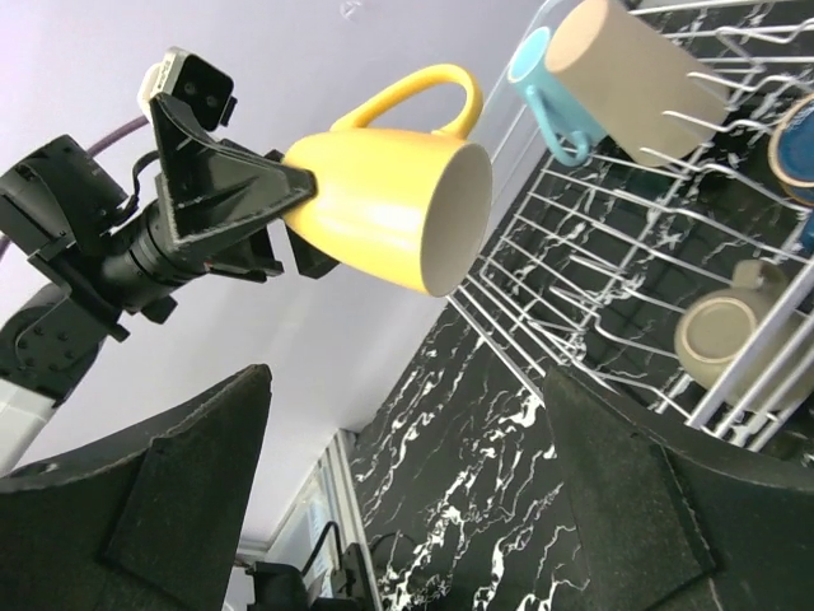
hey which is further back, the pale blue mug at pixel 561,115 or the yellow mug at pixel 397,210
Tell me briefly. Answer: The pale blue mug sits farther back.
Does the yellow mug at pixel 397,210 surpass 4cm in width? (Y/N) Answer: Y
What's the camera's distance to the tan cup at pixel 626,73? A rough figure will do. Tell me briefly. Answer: Somewhere near 36cm.
